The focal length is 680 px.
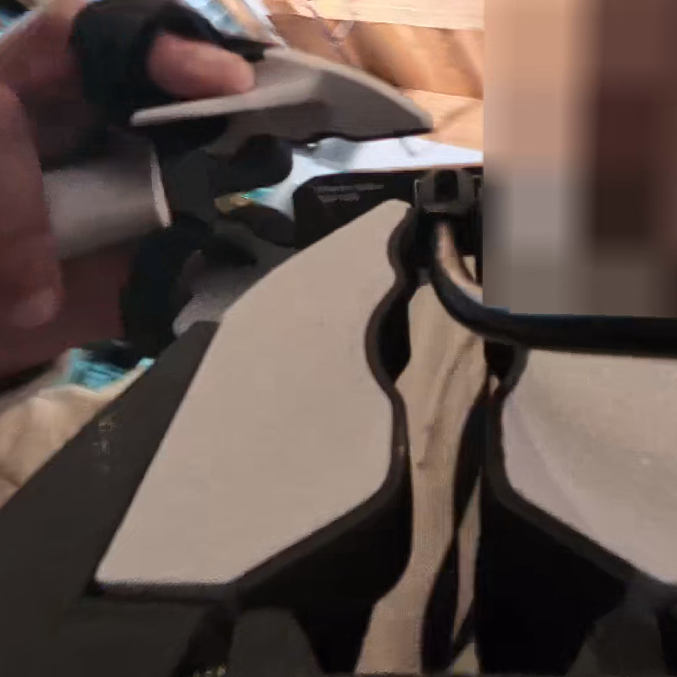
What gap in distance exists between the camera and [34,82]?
0.20m

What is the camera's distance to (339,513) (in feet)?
0.24

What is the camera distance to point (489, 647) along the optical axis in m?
0.37

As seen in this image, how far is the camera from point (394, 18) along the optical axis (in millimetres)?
3651

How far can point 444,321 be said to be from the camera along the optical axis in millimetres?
530
